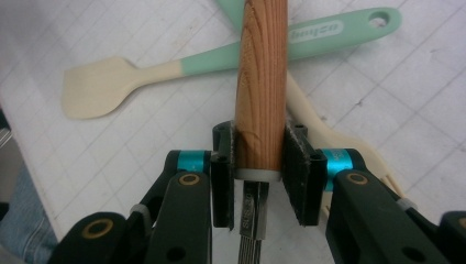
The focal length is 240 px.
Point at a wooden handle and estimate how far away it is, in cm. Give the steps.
Position in the image: (259, 116)
Opposite edges: (238, 84), (285, 85)
Apparent size = √((285 - 238)² + (85 - 84)²) = 47 px
True size ≈ 1.6 cm
Distance from the camera = focal length × true size / apparent size = 240 × 1.6 / 47 = 8.2 cm
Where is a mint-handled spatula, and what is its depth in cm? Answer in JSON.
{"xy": [101, 83], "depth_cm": 16.1}
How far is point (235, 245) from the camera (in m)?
0.114
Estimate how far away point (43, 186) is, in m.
0.164
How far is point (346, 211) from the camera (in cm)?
6.2
